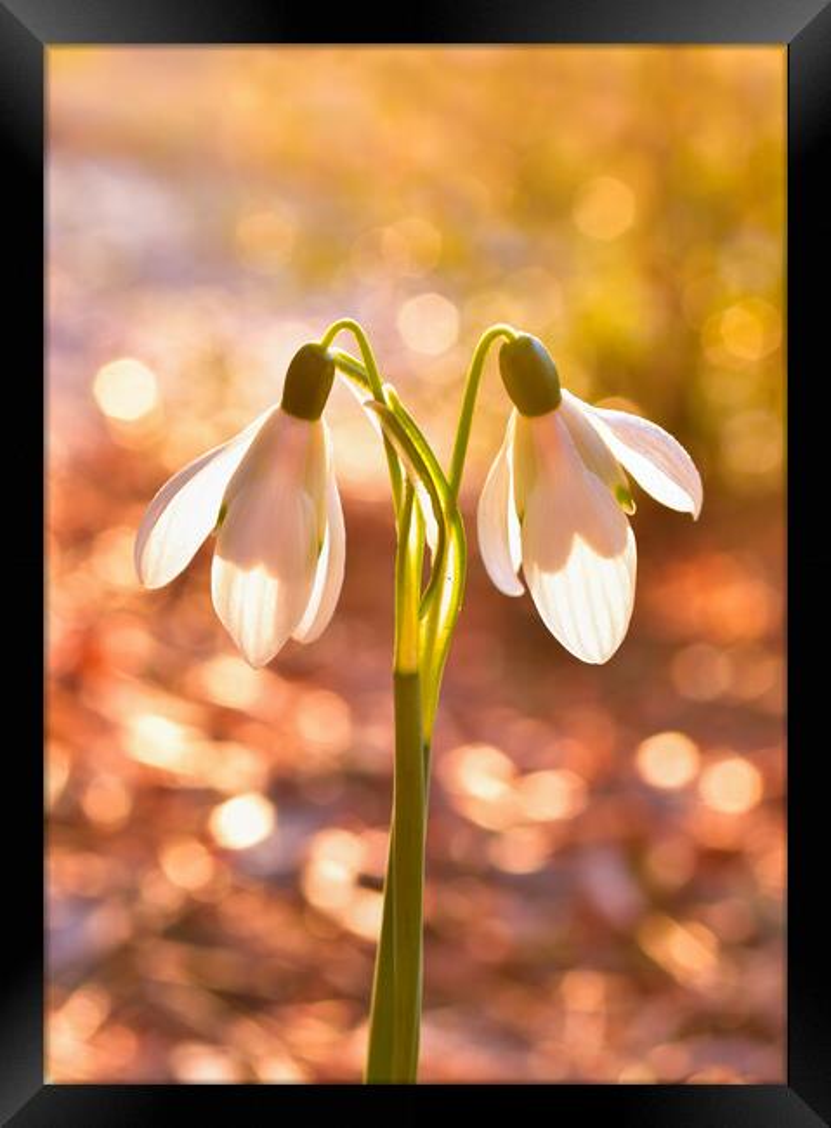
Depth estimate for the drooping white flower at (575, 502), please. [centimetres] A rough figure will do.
15 cm.
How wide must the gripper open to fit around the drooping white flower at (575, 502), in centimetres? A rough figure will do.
2 cm.
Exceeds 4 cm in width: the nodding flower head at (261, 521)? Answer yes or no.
No.
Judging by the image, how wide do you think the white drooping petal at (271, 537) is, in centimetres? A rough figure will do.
1 cm.
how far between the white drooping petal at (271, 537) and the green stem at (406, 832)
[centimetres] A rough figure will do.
3 cm.
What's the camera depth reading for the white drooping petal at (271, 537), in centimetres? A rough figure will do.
15 cm.
